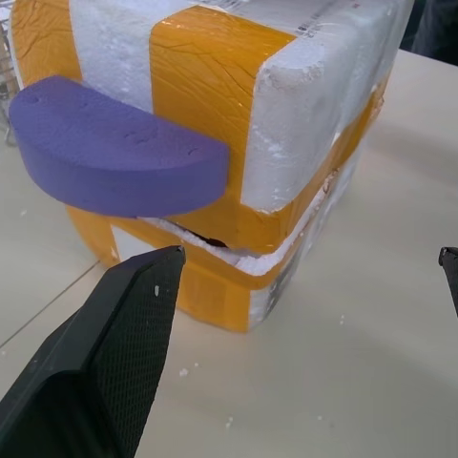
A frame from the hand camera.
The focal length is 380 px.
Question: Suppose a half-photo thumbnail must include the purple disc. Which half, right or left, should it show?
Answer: Left

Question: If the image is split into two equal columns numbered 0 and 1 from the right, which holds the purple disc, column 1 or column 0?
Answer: Column 1

